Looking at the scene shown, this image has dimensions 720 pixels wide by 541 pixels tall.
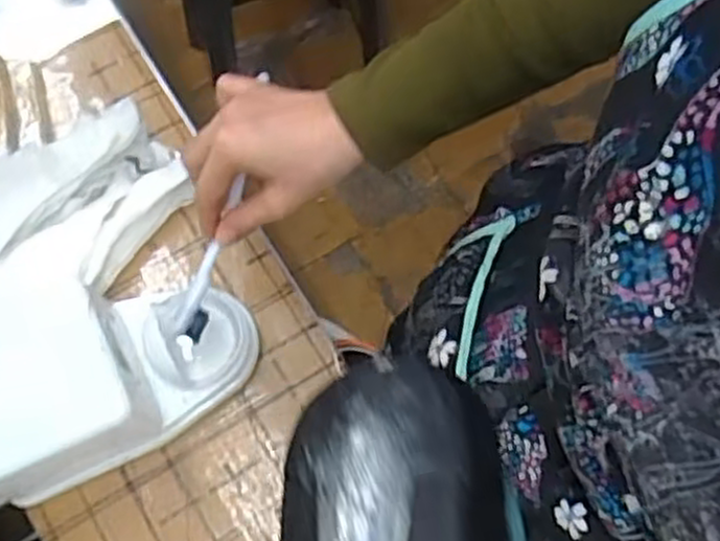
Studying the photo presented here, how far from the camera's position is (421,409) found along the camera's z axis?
0.23 m

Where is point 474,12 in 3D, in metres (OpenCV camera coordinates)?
(0.063, -0.142, 0.453)

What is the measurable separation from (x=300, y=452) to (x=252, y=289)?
0.34 metres

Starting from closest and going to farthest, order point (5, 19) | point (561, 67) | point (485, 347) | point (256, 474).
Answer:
1. point (485, 347)
2. point (561, 67)
3. point (256, 474)
4. point (5, 19)

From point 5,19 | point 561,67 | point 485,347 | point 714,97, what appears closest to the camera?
point 714,97

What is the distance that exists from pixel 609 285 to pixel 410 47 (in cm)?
24.8

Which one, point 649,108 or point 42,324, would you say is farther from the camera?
point 42,324

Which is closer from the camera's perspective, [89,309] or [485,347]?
[485,347]

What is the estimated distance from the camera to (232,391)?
55.6cm

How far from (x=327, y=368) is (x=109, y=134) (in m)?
0.22

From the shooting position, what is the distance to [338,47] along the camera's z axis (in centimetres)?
163.5

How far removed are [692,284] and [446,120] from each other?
0.25m

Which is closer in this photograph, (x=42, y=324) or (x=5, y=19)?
(x=42, y=324)

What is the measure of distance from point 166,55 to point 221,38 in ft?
1.22

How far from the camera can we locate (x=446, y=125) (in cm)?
47.2

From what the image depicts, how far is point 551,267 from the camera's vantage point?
1.153 ft

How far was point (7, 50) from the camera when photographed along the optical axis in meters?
0.68

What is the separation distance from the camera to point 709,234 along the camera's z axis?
0.779 ft

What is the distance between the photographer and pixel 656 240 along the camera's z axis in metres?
0.25

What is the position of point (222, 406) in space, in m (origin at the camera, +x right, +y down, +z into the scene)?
(-0.097, 0.095, 0.559)

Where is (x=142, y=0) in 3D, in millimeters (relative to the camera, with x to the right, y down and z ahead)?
(-437, -540, 1628)

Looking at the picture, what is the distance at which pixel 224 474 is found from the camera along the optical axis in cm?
54.6

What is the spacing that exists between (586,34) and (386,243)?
0.99m
